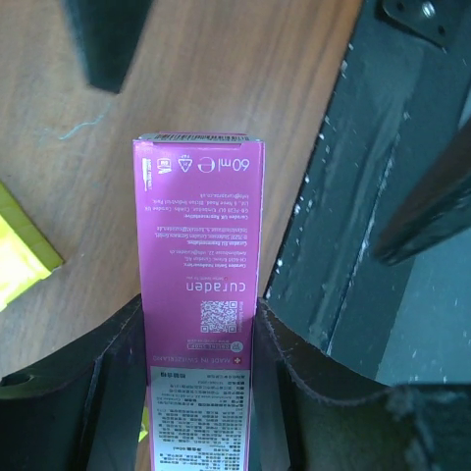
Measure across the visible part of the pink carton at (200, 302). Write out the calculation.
True span ≈ 3.6 cm
Edge pixels: (143, 302), (255, 302)
Span in pixels = 255 - 143 = 112 px
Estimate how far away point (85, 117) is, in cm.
24.6
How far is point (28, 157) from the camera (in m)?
0.24
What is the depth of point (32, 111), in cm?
23.8
